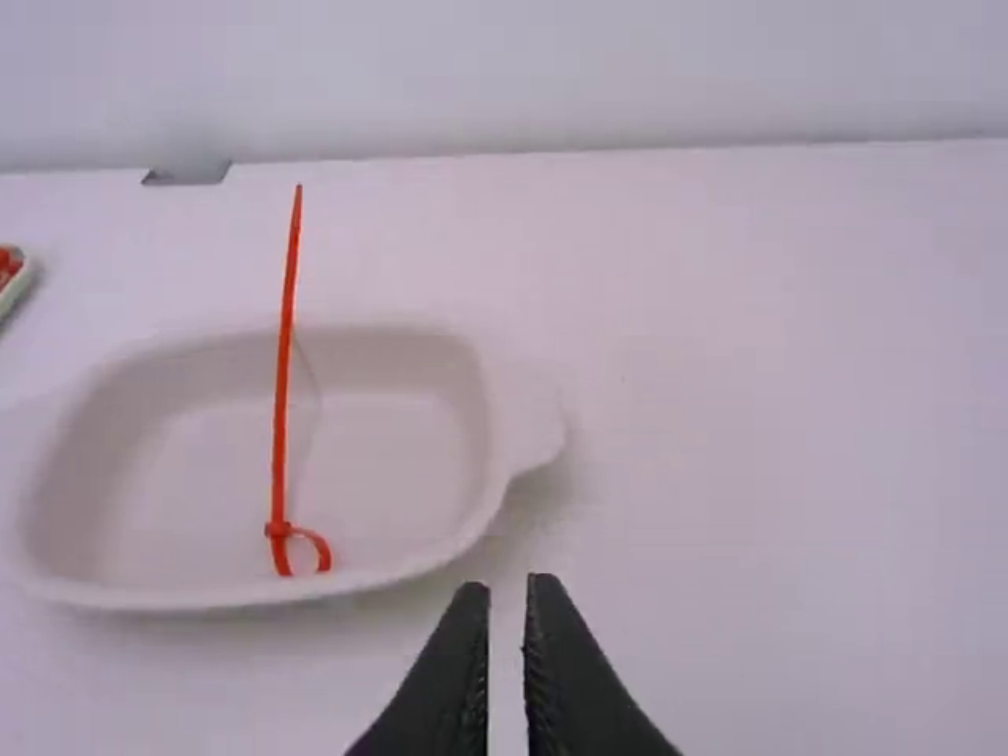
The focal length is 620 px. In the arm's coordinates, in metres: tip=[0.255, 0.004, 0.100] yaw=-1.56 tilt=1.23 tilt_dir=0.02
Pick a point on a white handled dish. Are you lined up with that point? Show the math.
White handled dish: pixel (522, 441)
Where the gripper would land if it went straight down: below the picture
Error right in the picture ≈ 0.003 m
Error up in the picture ≈ 0.118 m
Picture right, in the arm's axes = (cos(yaw), sin(yaw)) = (cos(-1.56), sin(-1.56)) = (0.011, -1.000)
Picture up, in the arm's axes = (-sin(yaw), cos(yaw)) = (1.000, 0.011)
Move = error right × picture right + error up × picture up = 0.003 × (0.011, -1.000) + 0.118 × (1.000, 0.011) = (0.118, -0.002) m
Goal = tip + move = (0.255, 0.004) + (0.118, -0.002) = (0.373, 0.002) m
Distance to move = √(0.118² + (-0.002)²) = 0.118 m
Lined up (within 0.02 m)? 0.118 ≥ 0.02, so no
